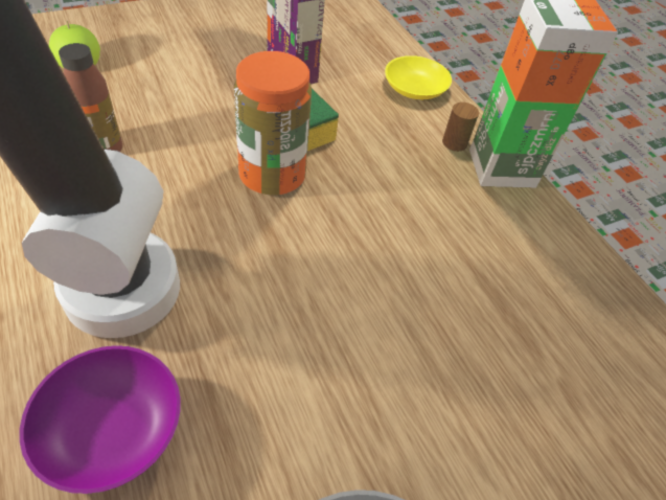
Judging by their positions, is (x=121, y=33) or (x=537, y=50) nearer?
(x=537, y=50)

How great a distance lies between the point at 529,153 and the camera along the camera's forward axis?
62.6cm

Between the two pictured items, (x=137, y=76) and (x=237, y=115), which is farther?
(x=137, y=76)

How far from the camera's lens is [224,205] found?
1.996ft

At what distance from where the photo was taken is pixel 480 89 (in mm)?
1865

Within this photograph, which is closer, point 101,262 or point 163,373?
point 101,262

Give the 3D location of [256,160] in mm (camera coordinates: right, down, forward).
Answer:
(-80, -94, 580)

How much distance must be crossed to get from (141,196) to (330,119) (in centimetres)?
28.6

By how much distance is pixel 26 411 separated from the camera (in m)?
0.418

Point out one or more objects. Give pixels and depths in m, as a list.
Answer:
- jar (272,121): 0.537 m
- bottle (91,93): 0.570 m
- bowl (417,77): 0.789 m
- box (538,88): 0.558 m

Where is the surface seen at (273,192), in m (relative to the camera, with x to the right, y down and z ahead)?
(-0.066, -0.063, 0.614)

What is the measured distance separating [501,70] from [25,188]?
483 mm

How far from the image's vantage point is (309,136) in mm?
657

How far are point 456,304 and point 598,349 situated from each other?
141 mm

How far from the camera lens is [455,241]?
0.606 m

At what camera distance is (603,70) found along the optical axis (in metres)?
2.010

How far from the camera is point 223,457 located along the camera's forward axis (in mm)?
440

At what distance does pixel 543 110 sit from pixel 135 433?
1.637 ft
